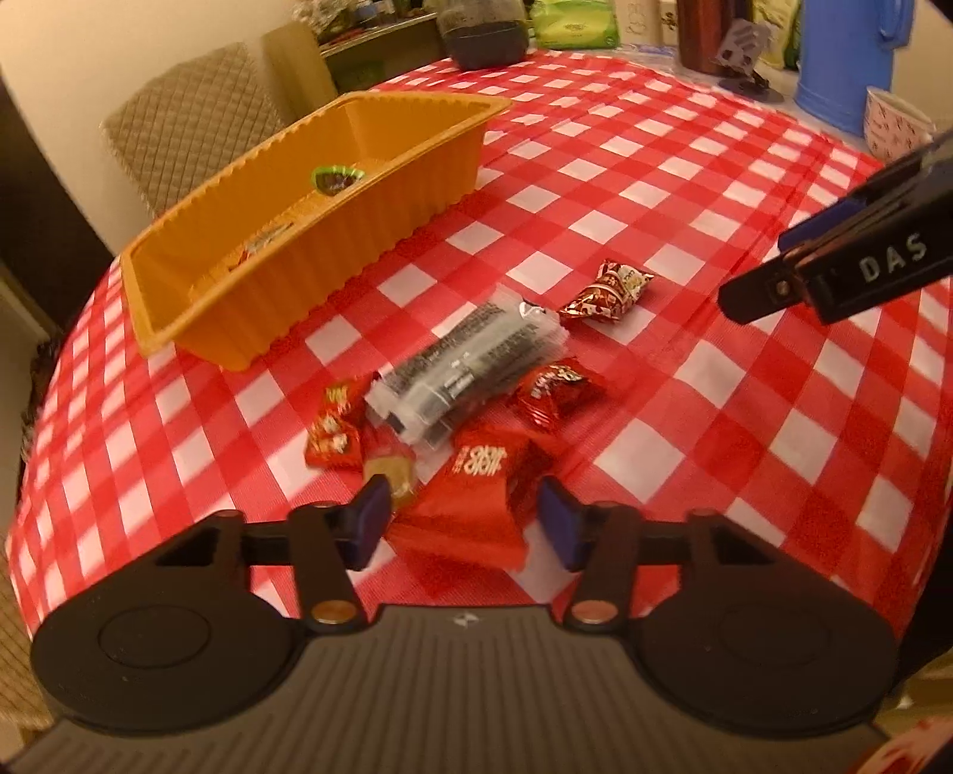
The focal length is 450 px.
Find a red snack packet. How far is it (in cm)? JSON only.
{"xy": [557, 388], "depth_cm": 18.1}
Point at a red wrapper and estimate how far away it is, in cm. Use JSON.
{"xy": [617, 289], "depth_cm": 20.8}
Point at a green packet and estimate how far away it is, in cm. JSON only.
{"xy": [564, 22], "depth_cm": 52.5}
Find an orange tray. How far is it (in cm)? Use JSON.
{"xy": [206, 264], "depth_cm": 33.9}
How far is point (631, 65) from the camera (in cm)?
42.7
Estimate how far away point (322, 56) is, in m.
0.801
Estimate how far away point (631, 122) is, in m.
0.343
